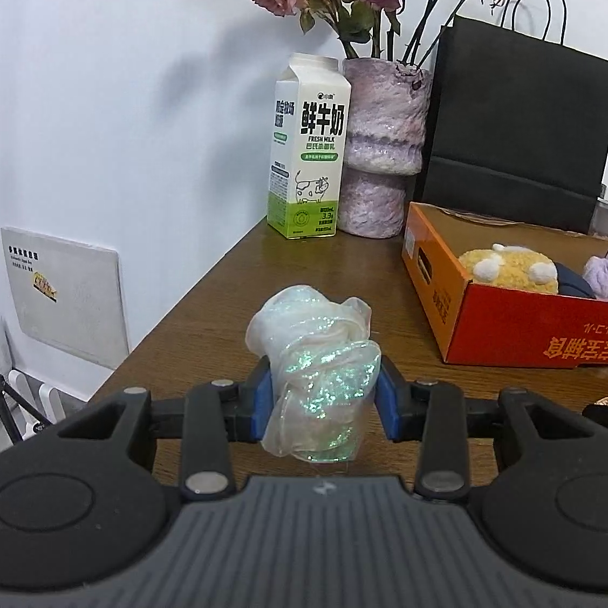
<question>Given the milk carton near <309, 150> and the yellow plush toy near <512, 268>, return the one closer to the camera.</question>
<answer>the yellow plush toy</answer>
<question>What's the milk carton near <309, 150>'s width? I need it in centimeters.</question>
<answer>about 9.4 cm</answer>
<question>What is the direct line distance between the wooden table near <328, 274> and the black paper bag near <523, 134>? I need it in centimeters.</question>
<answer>about 31.8 cm</answer>
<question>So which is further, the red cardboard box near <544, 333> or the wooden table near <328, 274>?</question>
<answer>the wooden table</answer>
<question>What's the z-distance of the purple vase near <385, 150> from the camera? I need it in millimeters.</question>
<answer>about 491 mm</answer>
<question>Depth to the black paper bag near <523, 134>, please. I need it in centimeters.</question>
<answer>about 46.7 cm</answer>
